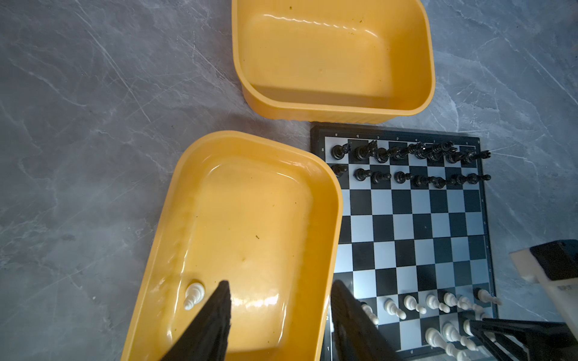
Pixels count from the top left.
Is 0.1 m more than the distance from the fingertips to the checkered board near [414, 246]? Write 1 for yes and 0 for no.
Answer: 0
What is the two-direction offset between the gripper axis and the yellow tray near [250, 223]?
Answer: left 0.037 m / down 0.071 m
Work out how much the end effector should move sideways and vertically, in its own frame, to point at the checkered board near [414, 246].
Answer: right 0.185 m / down 0.117 m
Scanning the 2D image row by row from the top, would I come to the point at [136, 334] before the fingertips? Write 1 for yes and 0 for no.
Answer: 0
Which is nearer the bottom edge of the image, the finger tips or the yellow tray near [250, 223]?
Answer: the finger tips
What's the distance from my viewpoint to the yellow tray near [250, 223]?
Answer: 0.247 m
